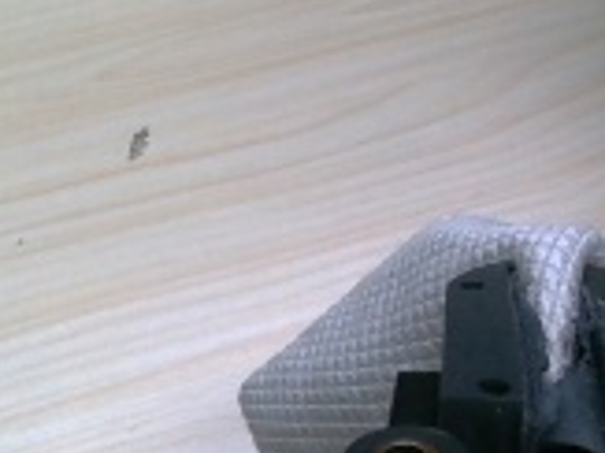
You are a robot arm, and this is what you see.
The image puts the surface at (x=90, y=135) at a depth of three hundred eight millimetres.
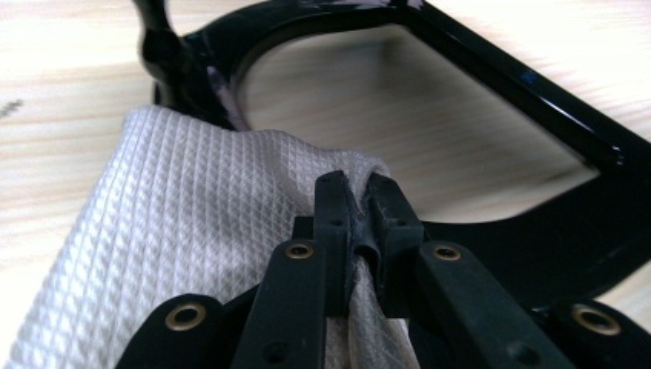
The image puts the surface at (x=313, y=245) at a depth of seventy-five millimetres.
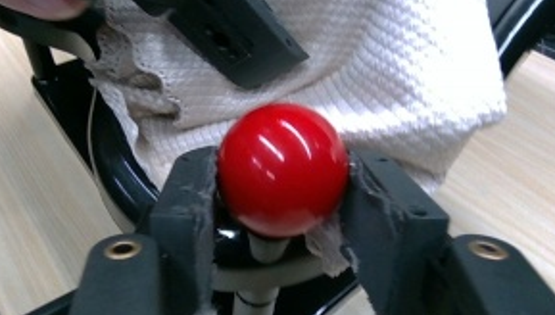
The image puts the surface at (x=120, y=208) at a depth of one hundred thirty-four millimetres.
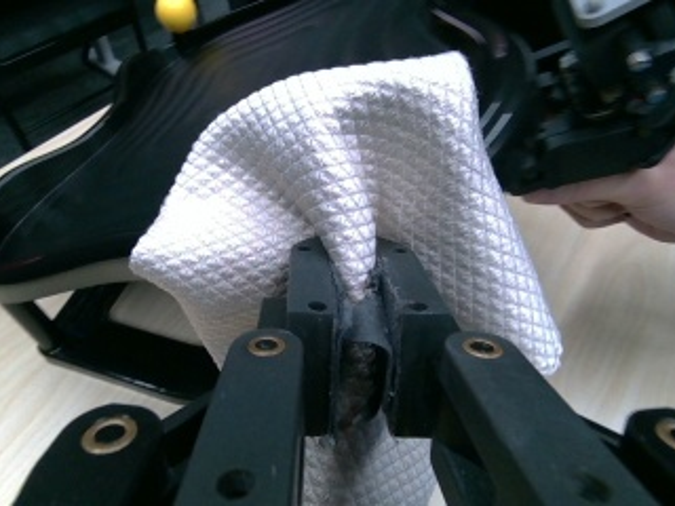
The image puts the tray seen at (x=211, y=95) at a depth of three hundred one millimetres.
